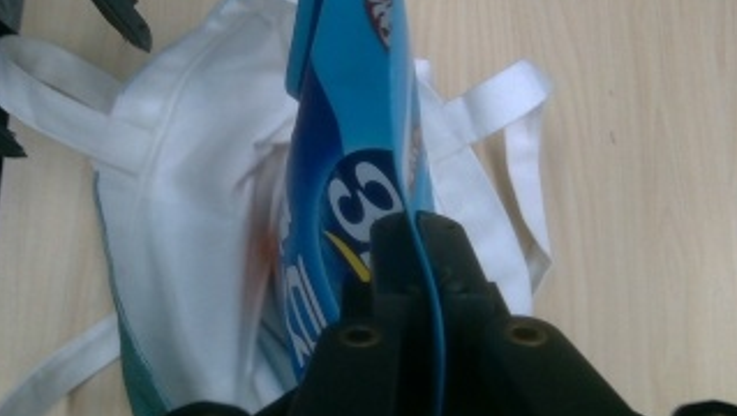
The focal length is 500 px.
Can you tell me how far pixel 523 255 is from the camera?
33.0cm

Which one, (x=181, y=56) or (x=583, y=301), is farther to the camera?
(x=583, y=301)

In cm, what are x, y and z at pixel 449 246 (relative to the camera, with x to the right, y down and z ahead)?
(1.5, 0.7, 9.4)

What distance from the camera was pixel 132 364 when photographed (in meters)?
0.266

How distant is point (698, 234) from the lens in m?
0.349

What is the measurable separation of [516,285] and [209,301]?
0.178m

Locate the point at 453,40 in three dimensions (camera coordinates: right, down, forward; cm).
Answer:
(5.8, -11.4, 34.3)

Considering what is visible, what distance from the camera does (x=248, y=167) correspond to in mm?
253

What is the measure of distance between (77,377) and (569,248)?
31.4 cm

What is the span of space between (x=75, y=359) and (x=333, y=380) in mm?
285

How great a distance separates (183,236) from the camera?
25.8cm

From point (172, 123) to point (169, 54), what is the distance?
36 millimetres

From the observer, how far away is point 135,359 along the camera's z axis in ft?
0.863

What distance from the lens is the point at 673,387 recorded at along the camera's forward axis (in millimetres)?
331

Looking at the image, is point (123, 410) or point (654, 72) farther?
point (654, 72)

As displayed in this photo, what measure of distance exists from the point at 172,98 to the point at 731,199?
37.6 centimetres

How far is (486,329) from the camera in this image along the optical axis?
0.238 feet

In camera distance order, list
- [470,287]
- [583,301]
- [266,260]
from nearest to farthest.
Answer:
[470,287] → [266,260] → [583,301]

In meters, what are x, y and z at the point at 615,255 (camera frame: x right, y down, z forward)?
(0.167, 0.032, 0.338)

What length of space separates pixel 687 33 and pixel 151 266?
398 mm

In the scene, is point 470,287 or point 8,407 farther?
point 8,407

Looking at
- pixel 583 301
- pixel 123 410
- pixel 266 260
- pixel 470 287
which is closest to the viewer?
pixel 470 287

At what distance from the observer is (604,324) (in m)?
0.330
